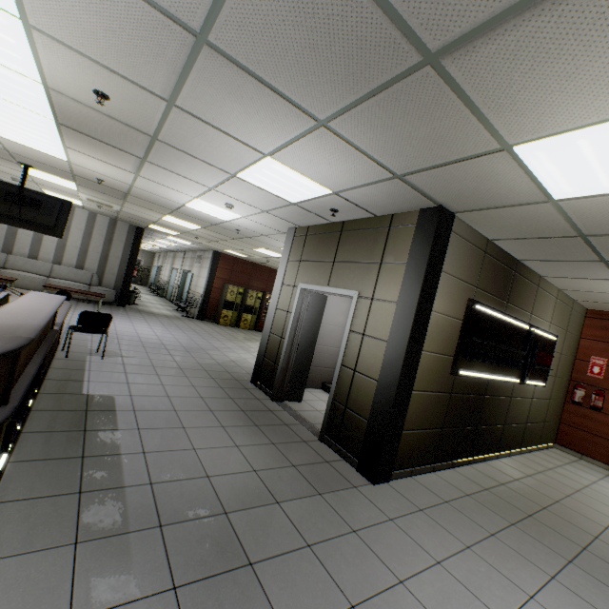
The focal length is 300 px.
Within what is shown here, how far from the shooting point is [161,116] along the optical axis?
3.04 metres

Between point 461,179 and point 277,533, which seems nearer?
point 277,533

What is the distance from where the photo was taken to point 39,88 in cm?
309

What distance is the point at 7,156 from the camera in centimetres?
616

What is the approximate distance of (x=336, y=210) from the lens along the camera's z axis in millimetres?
4512

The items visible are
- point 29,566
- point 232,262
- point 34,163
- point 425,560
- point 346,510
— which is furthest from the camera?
point 232,262

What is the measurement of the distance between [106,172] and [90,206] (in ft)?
19.1

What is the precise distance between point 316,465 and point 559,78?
387 centimetres

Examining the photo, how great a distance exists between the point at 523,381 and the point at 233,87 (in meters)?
6.04

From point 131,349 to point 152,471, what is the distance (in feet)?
14.6

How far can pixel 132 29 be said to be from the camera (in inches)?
78.6

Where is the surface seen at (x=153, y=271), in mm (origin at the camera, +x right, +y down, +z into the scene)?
(-13118, -2855, 26484)

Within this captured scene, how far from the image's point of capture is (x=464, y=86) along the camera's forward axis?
1805mm

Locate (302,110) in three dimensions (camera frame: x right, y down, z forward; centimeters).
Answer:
(-2, -154, 242)

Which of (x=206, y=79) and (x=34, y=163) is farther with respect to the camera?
(x=34, y=163)

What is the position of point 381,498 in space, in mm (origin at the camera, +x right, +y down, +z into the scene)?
(819, 2069, 3254)

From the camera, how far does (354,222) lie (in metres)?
4.71

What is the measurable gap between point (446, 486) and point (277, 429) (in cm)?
230

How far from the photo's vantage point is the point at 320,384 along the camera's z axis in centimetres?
709

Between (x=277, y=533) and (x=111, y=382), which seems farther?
(x=111, y=382)

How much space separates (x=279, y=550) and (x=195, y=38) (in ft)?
11.7

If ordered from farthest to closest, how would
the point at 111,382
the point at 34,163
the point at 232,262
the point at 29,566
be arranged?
the point at 232,262 > the point at 34,163 > the point at 111,382 > the point at 29,566

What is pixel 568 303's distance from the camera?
6344 mm
